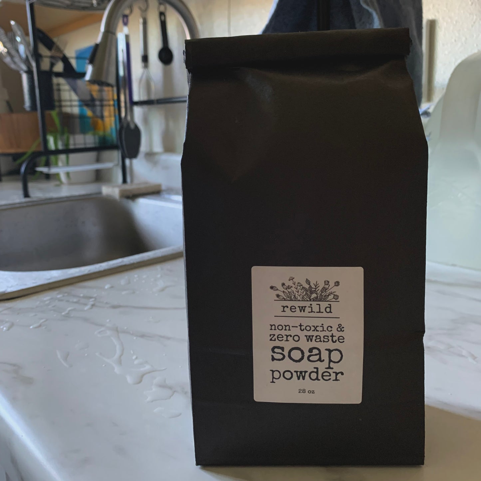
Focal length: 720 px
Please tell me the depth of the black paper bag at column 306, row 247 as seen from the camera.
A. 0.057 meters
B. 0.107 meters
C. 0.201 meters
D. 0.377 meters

D.

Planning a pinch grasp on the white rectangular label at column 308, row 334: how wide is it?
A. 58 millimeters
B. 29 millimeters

A.

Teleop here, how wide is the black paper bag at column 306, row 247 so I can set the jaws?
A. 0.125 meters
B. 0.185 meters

A.

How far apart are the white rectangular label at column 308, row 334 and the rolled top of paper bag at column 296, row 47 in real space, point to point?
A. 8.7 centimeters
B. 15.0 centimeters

B.

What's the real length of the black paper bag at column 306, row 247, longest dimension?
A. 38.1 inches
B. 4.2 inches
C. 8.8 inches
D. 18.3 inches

C.

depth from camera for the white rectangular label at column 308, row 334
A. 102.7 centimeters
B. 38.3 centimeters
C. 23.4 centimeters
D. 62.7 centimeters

B.

